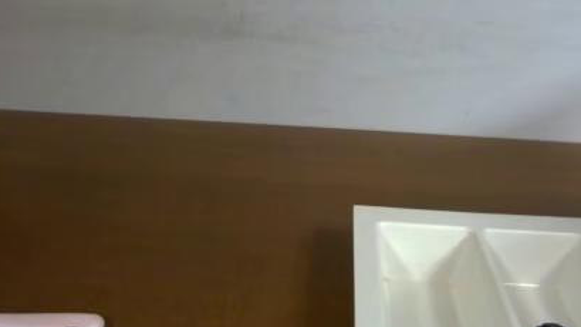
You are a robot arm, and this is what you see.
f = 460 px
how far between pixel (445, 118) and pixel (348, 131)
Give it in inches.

5.0 in

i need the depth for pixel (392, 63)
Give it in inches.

22.6 in

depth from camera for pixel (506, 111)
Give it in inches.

22.9 in

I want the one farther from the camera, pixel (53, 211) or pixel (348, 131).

pixel (348, 131)

